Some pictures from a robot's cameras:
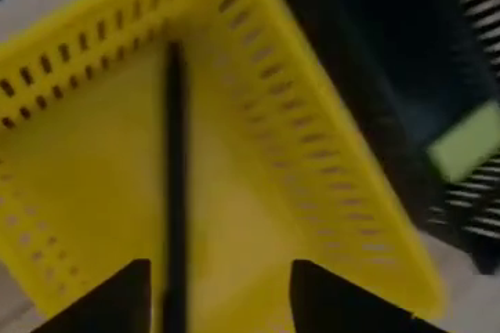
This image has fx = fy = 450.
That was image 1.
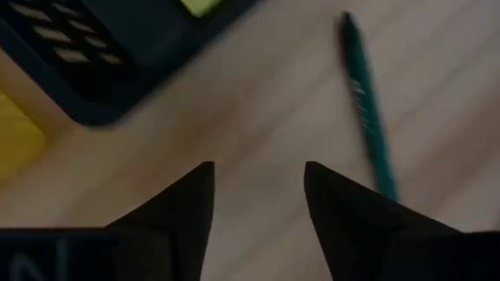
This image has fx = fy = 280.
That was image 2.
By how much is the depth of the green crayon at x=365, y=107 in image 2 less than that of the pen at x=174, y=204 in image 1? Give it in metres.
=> 0.058
